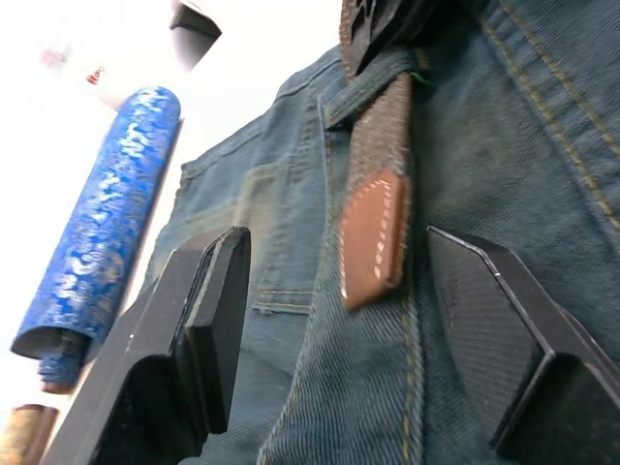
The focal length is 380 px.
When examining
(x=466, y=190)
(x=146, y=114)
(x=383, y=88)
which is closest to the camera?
(x=466, y=190)

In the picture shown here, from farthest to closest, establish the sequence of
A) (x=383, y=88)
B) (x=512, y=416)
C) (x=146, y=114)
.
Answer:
(x=146, y=114) > (x=383, y=88) > (x=512, y=416)

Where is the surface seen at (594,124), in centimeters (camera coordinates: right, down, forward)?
(6.5, -2.4, 8.5)

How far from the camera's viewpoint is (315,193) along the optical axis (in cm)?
19.4

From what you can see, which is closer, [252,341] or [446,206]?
[446,206]

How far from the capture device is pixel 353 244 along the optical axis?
118 mm

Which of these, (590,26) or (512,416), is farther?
(590,26)

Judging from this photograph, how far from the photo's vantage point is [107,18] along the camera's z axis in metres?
0.732

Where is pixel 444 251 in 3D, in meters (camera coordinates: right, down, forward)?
(0.030, 0.004, 0.085)

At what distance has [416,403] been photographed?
0.278 feet

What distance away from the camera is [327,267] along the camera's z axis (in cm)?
13.8

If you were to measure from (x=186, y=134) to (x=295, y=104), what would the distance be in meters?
0.321

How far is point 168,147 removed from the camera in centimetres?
53.3

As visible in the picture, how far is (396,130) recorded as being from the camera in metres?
0.126

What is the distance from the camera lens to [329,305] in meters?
0.118

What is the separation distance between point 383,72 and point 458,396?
11.9cm

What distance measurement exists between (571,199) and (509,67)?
48 mm

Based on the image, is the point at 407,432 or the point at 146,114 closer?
the point at 407,432

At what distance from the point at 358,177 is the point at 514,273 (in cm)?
7.5

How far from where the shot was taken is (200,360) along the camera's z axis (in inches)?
2.31

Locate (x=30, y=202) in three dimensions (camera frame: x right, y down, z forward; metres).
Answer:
(-0.402, -0.041, 0.542)

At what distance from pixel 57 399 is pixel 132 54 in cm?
62.4
